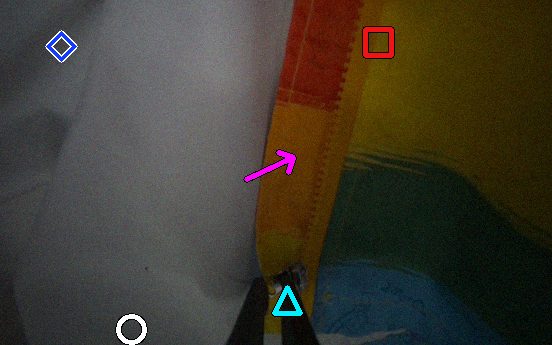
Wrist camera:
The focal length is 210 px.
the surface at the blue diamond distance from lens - 7 cm
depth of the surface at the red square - 8 cm
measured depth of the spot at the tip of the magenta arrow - 9 cm
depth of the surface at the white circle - 10 cm
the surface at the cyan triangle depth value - 8 cm
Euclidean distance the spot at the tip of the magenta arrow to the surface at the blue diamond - 9 cm
